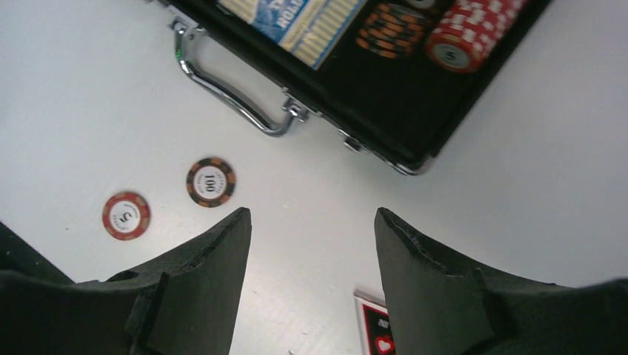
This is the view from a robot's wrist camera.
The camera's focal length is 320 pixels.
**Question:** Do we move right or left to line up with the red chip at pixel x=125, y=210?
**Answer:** Left.

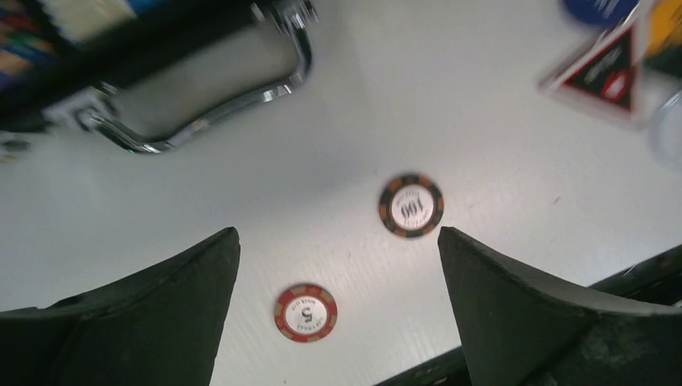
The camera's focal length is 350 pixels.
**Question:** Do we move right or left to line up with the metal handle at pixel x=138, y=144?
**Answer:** Left.

